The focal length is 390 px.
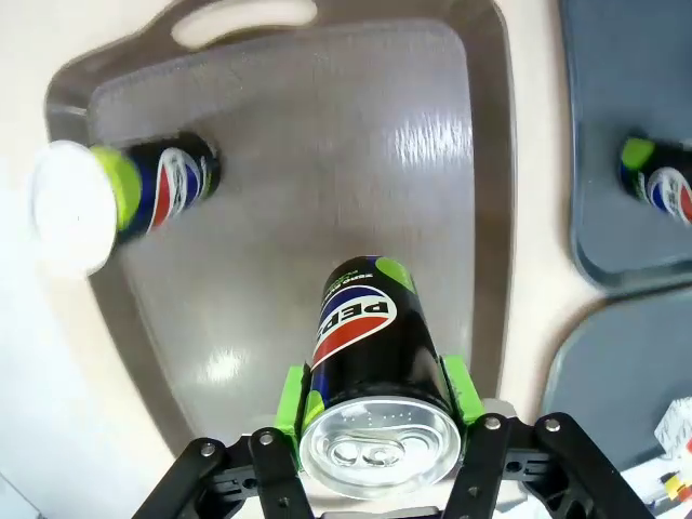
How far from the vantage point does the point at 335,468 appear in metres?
0.134

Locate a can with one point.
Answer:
(362, 324)

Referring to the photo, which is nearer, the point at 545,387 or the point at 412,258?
the point at 412,258

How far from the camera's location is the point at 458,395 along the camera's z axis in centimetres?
14.4

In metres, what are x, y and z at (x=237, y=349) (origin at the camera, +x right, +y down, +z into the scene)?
(-0.076, 0.061, 0.284)

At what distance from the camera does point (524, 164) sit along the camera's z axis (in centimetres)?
24.5

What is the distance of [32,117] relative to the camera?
20.1 cm

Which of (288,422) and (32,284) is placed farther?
(32,284)

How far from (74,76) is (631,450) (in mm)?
673

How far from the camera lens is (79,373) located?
29.2 cm

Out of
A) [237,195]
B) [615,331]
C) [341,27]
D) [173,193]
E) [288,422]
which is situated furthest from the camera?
[615,331]

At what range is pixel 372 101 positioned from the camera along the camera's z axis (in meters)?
0.219

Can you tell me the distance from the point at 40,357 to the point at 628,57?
0.563 metres

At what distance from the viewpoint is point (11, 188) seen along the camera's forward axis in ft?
0.725

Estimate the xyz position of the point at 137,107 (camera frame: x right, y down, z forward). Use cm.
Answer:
(-12.5, -10.0, 20.8)

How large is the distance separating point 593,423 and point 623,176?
255 millimetres

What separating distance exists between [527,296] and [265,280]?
0.659ft

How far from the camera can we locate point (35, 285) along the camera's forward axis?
0.840ft
